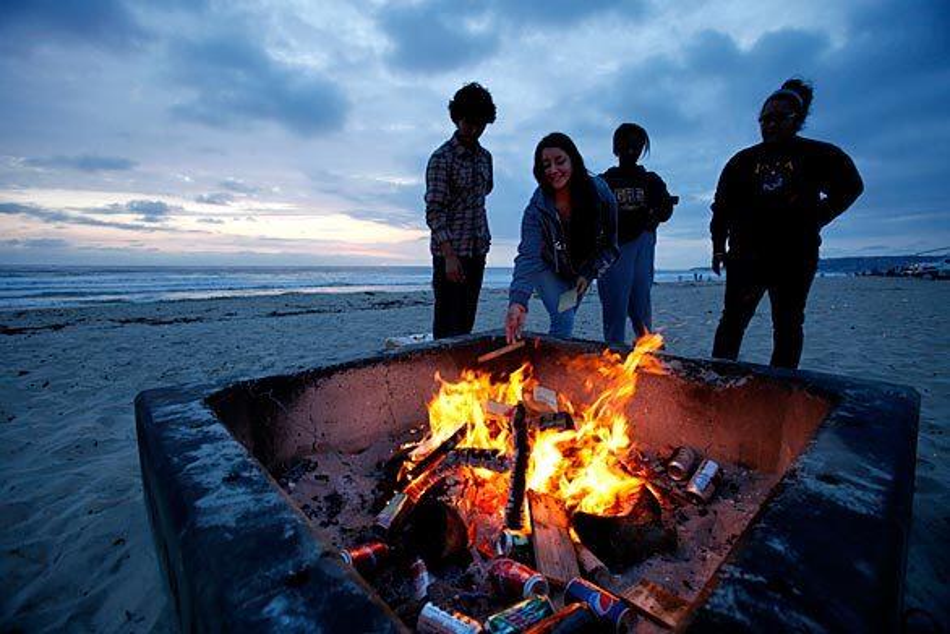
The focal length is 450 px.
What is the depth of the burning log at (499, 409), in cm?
297.5
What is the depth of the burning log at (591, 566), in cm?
187.9
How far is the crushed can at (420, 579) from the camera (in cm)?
177.3
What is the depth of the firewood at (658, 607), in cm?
163.5
